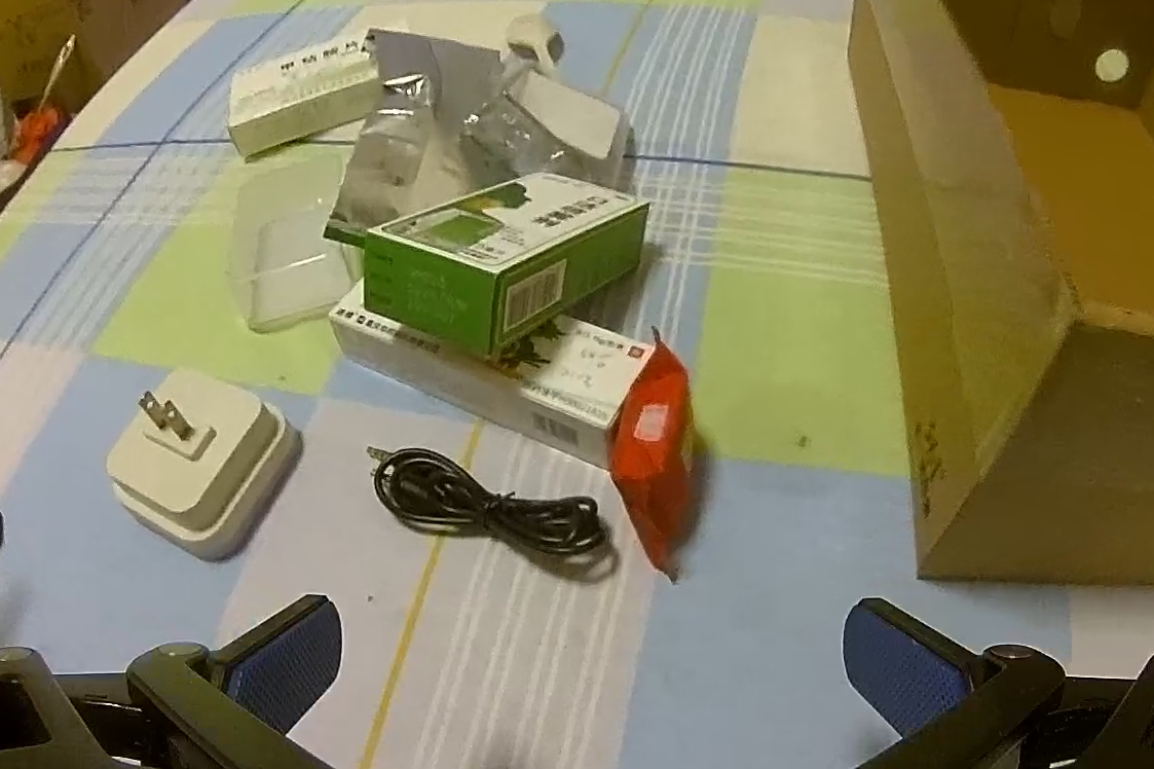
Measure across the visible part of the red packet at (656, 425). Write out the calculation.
Actual size ≈ 7.2 cm
Edge pixels: (650, 562), (661, 342)
Apparent size = sqrt((661 - 650)^2 + (562 - 342)^2) = 220 px
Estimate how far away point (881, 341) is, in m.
0.298
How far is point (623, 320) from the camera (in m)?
0.312
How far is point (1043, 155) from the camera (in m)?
0.362
